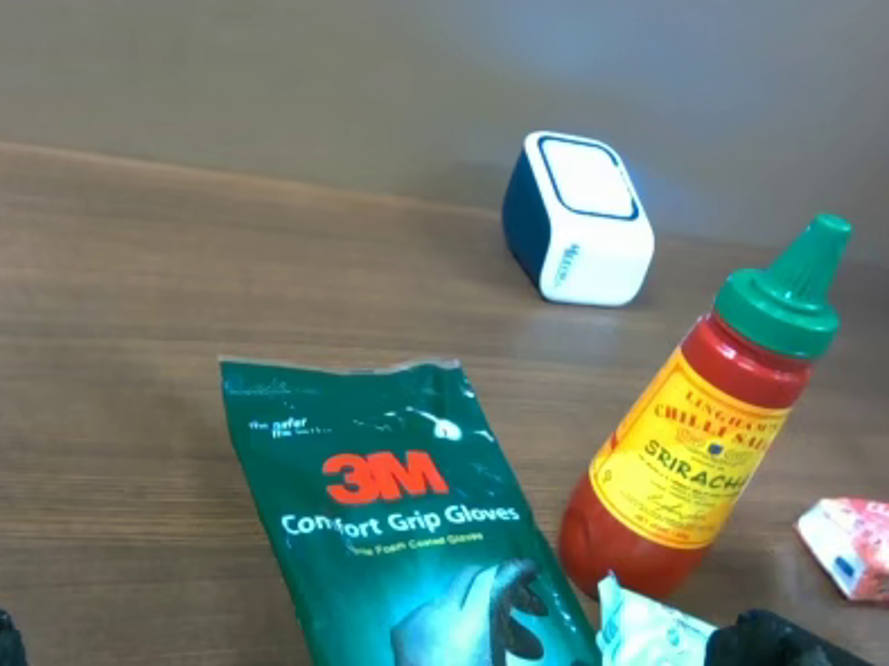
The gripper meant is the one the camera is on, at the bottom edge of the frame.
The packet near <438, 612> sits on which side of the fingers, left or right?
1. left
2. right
2.
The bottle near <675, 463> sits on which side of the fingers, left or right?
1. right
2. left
1.
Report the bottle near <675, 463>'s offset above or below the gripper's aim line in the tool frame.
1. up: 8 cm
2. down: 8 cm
2.
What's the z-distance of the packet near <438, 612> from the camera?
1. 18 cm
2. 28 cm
2.
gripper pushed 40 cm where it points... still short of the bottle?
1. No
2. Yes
1.
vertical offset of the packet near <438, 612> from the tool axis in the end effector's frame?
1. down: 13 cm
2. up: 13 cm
1.
